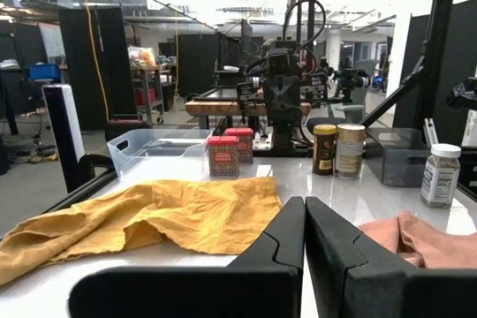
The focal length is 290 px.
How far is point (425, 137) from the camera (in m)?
0.72
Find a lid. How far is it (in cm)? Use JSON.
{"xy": [446, 150], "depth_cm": 46.9}
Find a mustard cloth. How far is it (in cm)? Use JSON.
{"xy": [212, 215], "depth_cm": 45.5}
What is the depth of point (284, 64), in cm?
56.7
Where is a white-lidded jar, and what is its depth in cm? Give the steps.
Pixel: (442, 170)
Endpoints: (435, 207), (446, 144)
Apparent size = √((446 − 435)² + (207 − 144)²) = 64 px
True size ≈ 11.1 cm
Depth = focal length × true size ÷ apparent size = 290 × 11.1 ÷ 64 = 50.3 cm
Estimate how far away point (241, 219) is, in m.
0.45
